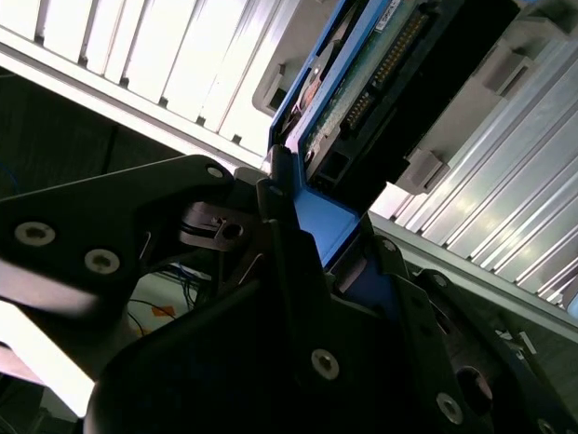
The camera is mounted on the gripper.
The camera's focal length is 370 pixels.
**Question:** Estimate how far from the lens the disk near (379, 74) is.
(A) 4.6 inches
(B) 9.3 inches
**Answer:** (A) 4.6 inches

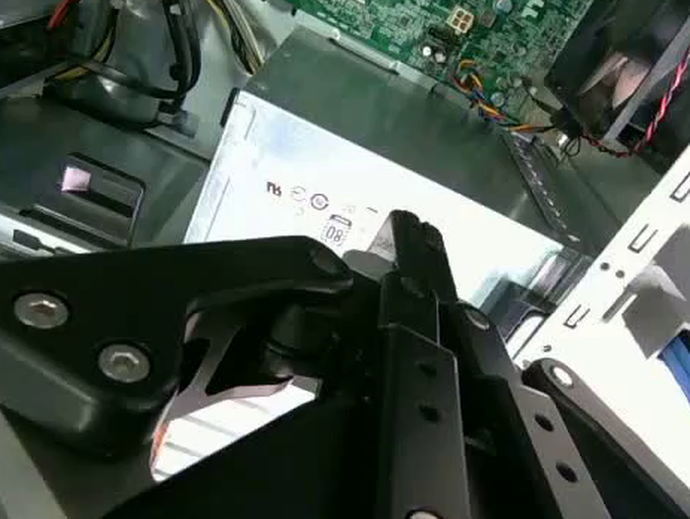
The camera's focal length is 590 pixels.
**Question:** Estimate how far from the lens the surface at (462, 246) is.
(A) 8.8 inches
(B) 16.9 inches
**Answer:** (A) 8.8 inches

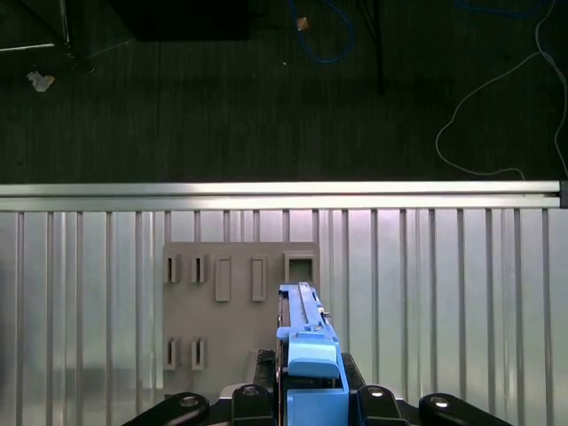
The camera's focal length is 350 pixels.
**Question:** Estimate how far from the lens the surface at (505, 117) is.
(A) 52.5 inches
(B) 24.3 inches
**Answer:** (A) 52.5 inches

